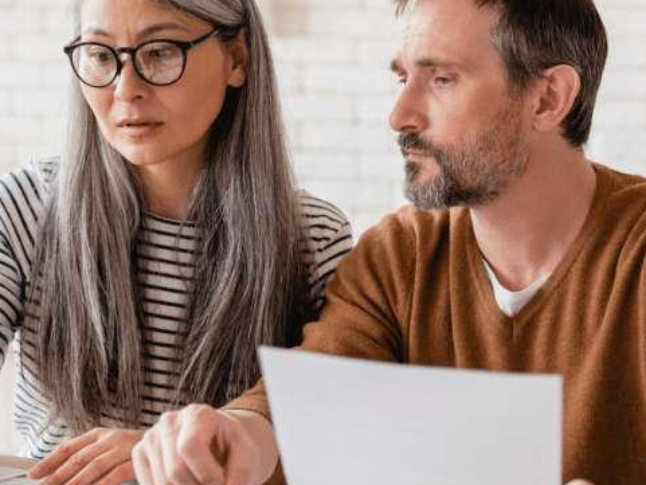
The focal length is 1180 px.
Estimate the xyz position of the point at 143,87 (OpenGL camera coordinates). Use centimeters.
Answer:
(-25, 22, -166)

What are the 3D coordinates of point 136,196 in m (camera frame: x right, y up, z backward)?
(-0.28, 0.07, -1.79)

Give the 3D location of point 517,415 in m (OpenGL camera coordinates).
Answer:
(0.15, -0.14, -0.93)

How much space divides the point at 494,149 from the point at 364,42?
59.8 inches

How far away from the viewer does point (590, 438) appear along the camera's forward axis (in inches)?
60.1

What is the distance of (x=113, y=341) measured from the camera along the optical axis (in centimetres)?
175

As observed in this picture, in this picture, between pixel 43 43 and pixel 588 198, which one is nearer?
pixel 588 198

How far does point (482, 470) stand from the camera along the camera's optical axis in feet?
3.21

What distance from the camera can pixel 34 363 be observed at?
1.78 meters

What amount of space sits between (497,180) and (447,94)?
0.43ft

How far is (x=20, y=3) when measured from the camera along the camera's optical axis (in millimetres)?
3259

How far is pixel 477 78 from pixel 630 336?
39 cm

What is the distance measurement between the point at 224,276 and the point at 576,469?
1.87 ft

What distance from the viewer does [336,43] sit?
306cm

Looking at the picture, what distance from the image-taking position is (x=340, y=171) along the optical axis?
3097 millimetres

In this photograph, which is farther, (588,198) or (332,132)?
(332,132)

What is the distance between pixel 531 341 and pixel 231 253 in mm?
466

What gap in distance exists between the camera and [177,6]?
1670 mm

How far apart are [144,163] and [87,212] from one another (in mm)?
128

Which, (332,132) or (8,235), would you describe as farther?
(332,132)

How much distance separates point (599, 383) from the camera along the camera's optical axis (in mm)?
1516
